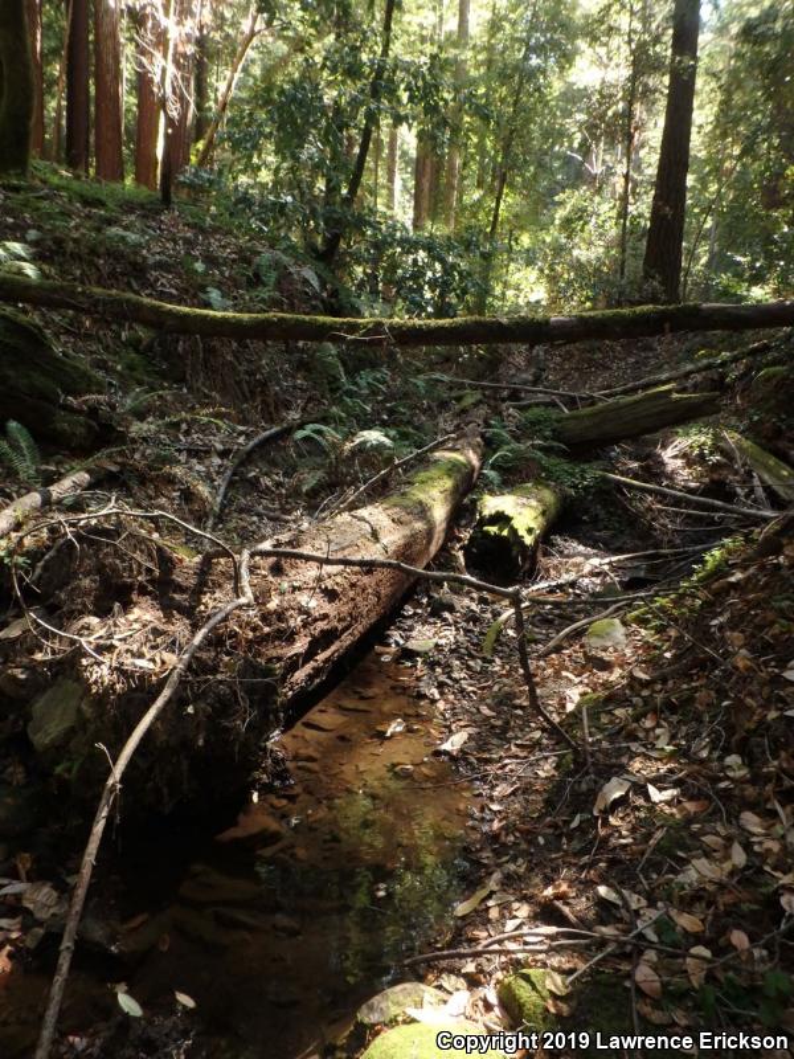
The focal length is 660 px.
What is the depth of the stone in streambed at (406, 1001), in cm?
248.4
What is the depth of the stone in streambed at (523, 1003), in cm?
237.8
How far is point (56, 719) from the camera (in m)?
3.275
